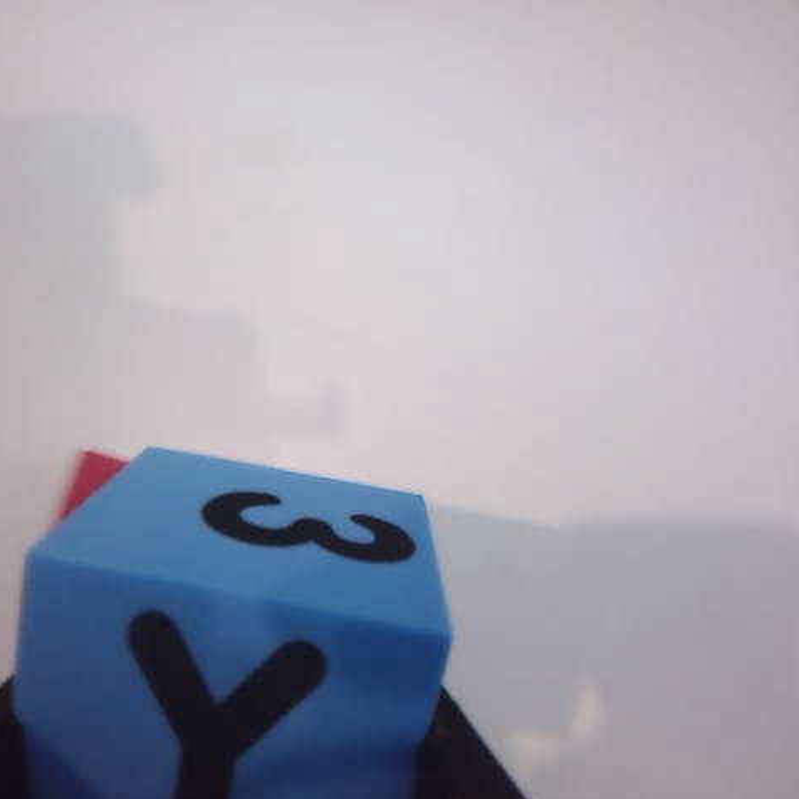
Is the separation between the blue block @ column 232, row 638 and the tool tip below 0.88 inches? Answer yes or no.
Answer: yes
